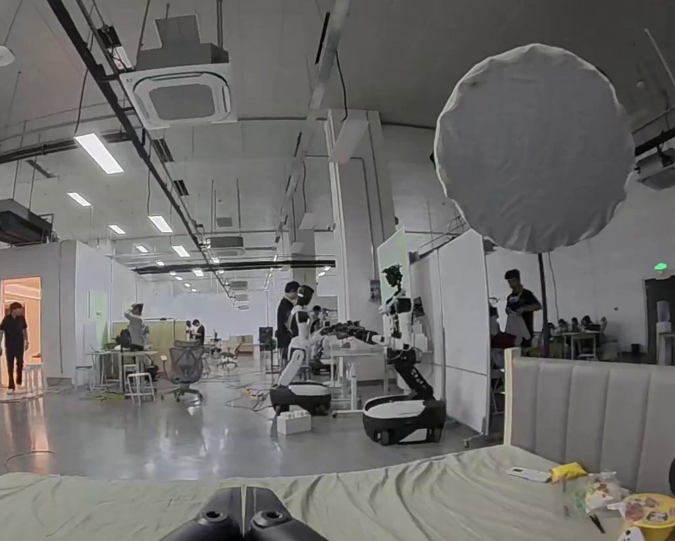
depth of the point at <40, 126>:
5.15 metres
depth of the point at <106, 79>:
3.01 metres
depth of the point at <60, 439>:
2.72 metres
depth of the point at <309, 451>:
2.86 metres
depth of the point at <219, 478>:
2.21 metres
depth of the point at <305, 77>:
5.98 metres
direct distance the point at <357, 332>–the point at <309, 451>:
1.08 metres
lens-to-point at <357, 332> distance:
3.21 metres
